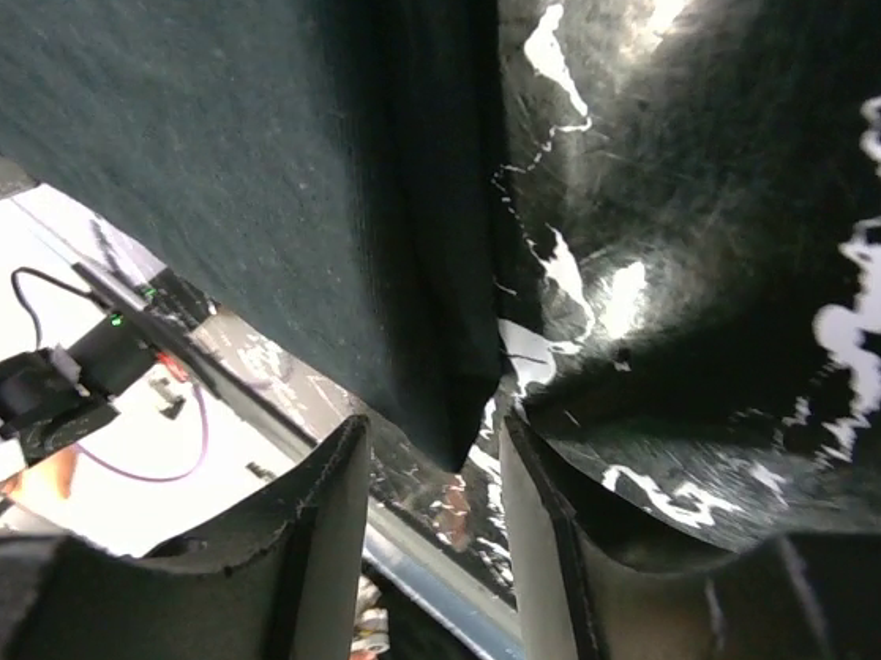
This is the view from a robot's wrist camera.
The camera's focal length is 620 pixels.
[request] With respect to the gripper, is the black cloth seen at x=272, y=122 located on the left or on the right? Return JSON.
[reply] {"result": "left"}
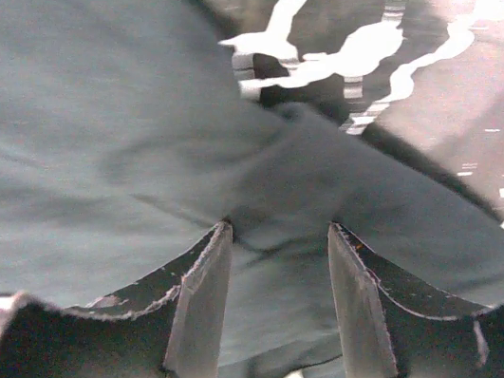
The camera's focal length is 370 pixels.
[request] With respect to the gripper, is the black cloth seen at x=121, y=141 located on the left or on the right? Return JSON.
[reply] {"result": "left"}
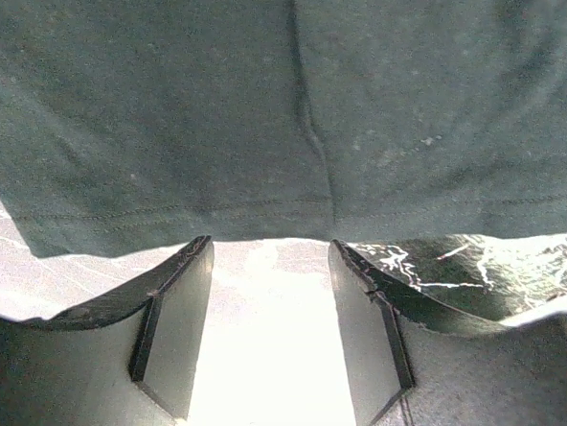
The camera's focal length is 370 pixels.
[request] With respect to the gripper, is the black cloth seen at x=156, y=105 located on the left or on the right? Return JSON.
[reply] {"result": "left"}
